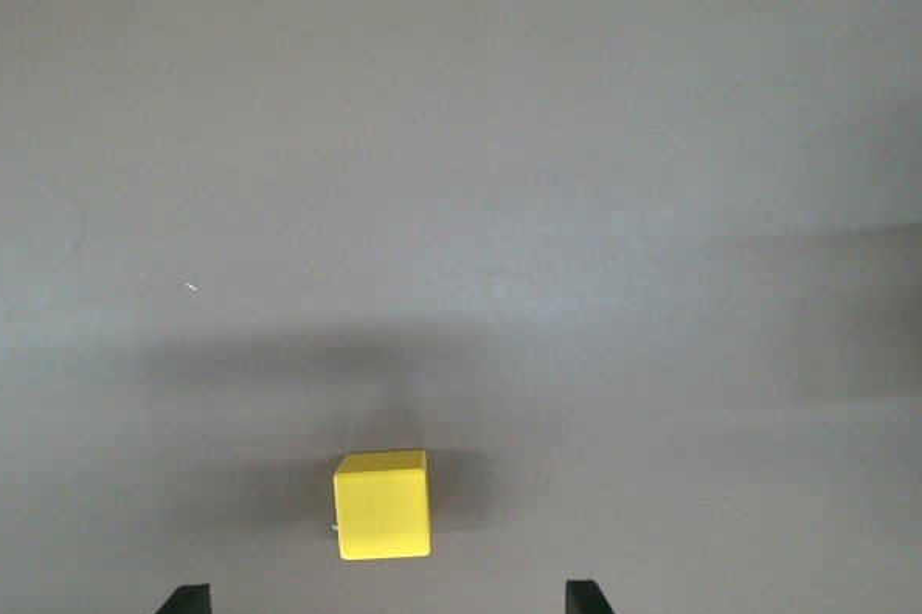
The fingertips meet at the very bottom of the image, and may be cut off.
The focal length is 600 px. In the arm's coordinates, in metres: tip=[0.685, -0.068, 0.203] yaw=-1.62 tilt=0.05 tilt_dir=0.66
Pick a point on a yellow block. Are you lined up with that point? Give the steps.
Yellow block: at (382, 487)
Going straight down, the gripper lands at: (417, 460)
Offset right in the image ≈ -0.017 m
Offset up in the image ≈ -0.013 m
Image right, in the arm's axes = (cos(yaw), sin(yaw)) = (cos(-1.62), sin(-1.62)) = (-0.049, -0.999)
Image up, in the arm's axes = (-sin(yaw), cos(yaw)) = (0.999, -0.049)
Move = offset right × image right + offset up × image up = -0.017 × (-0.049, -0.999) + (-0.013) × (0.999, -0.049) = (-0.012, 0.018) m
Target = tip + move = (0.685, -0.068) + (-0.012, 0.018) = (0.673, -0.050) m
Distance to move = √((-0.012)² + 0.018²) = 0.022 m
Lined up (within 0.02 m)? 0.022 ≥ 0.02, so no
